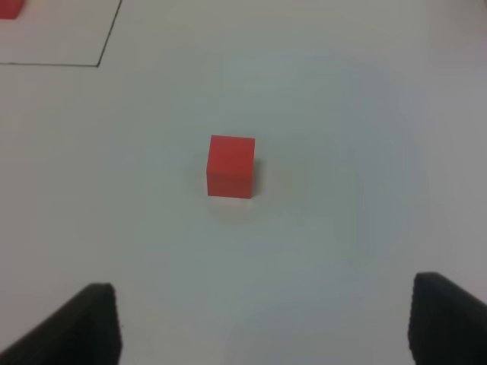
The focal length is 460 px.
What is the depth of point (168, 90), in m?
0.501
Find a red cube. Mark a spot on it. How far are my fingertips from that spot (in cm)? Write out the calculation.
Where the fingertips would meet: at (254, 298), depth ≈ 12.0 cm
Red cube: at (230, 165), depth ≈ 39.5 cm
Forward = object depth − fingertip depth = 39.5 − 12.0 = 27.5 cm
Right of the fingertips ≈ -1.5 cm
Down from the fingertips ≈ -4.5 cm
Distance = √(forward² + right² + down²) = √(27.5² + (-1.5)² + (-4.5)²) = 27.9 cm
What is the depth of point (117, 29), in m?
0.564
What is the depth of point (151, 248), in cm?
38.4
